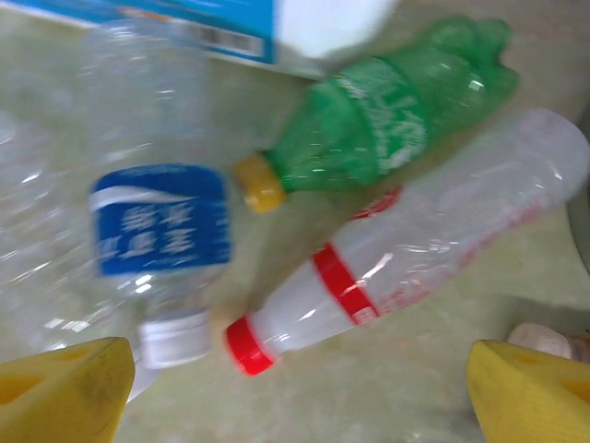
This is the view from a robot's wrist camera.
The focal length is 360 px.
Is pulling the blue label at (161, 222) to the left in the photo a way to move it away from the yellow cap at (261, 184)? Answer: yes
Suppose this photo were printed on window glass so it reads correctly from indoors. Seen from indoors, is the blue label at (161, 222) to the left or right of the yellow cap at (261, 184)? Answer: left
